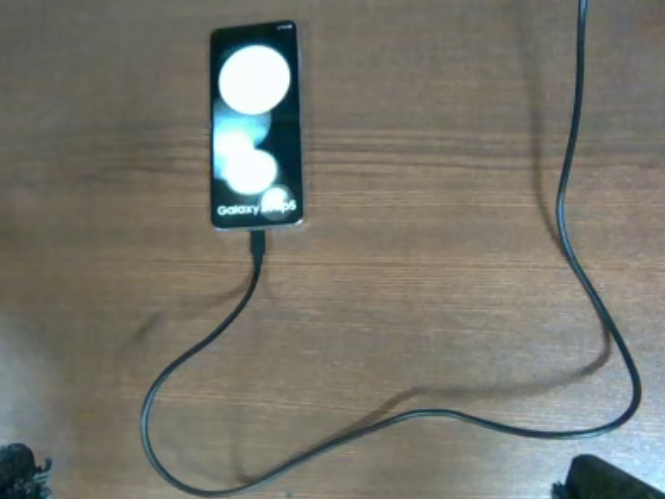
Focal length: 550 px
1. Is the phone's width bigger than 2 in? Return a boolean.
true
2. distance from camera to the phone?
roughly 16.3 in
